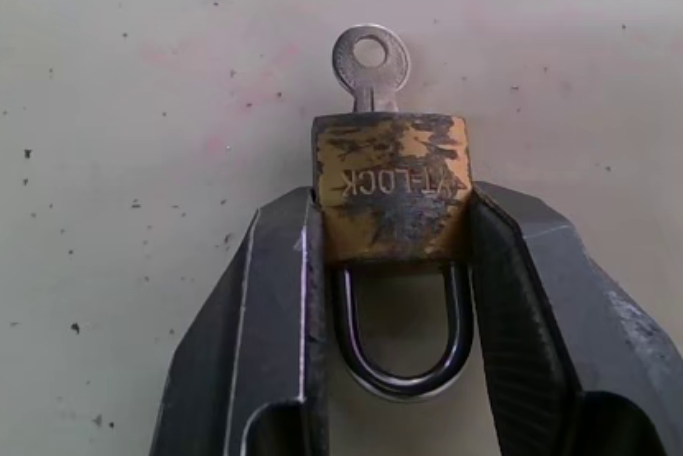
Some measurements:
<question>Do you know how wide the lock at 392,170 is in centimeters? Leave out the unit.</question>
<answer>2.1</answer>
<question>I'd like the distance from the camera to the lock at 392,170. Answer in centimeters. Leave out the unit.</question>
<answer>9.7</answer>
